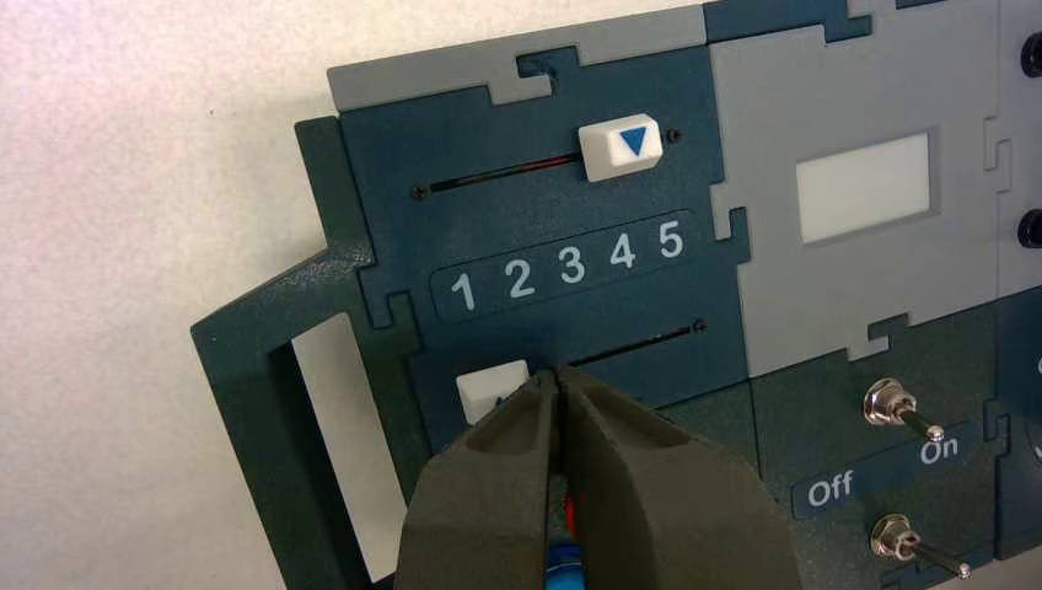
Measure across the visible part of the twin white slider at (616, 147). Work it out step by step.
Physical size ≈ 1.9 cm
Opposite edges: (583, 155), (660, 138)
Size in pixels = sqrt((660 - 583)^2 + (155 - 138)^2) = 79 px
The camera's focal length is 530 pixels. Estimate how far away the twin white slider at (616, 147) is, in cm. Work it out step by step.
Distance = focal length * physical size / size in pixels = 530 * 1.9 / 79 = 12.7 cm
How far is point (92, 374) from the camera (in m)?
0.20
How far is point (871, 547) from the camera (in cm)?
19.1
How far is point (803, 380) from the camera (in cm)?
17.1
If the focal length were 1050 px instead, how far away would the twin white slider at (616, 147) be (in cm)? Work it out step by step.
Distance = focal length * physical size / size in pixels = 1050 * 1.9 / 79 = 25.3 cm
